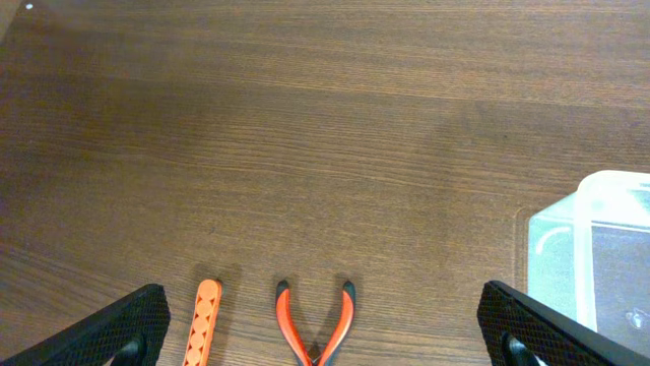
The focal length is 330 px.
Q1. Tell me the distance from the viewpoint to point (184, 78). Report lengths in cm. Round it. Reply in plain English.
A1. Point (184, 78) is at a depth of 41cm.

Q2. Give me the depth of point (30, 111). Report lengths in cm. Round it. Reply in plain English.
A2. Point (30, 111) lies at roughly 42cm from the camera.

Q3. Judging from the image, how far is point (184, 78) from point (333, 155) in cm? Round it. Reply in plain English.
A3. Going straight from point (184, 78) to point (333, 155) covers 22cm.

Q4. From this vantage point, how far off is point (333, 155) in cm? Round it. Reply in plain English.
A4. In this image, the depth of point (333, 155) is roughly 35cm.

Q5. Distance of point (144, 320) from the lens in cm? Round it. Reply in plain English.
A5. The image puts point (144, 320) at a depth of 8cm.

